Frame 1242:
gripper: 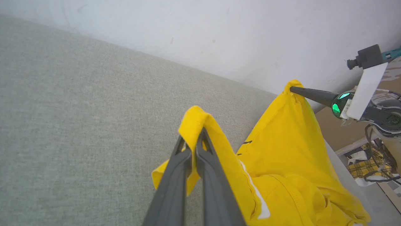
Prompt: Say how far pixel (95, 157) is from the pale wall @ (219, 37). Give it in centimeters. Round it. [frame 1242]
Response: 49

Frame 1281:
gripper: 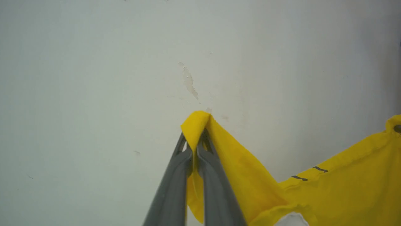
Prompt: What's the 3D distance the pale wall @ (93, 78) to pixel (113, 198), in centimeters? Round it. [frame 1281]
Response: 23

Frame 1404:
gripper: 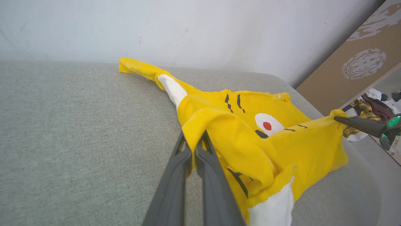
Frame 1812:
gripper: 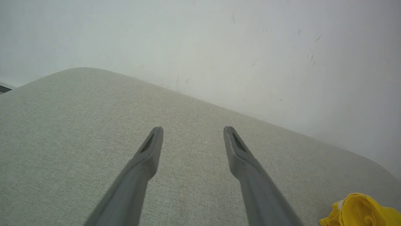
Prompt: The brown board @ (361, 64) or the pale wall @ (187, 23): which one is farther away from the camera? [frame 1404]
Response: brown board

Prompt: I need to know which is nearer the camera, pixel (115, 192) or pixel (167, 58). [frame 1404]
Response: pixel (115, 192)

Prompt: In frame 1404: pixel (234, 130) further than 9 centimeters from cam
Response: yes

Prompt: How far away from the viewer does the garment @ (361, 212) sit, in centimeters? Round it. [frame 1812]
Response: 17

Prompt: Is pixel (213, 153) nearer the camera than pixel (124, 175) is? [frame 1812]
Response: no

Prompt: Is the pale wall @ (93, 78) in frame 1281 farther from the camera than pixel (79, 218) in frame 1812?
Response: yes

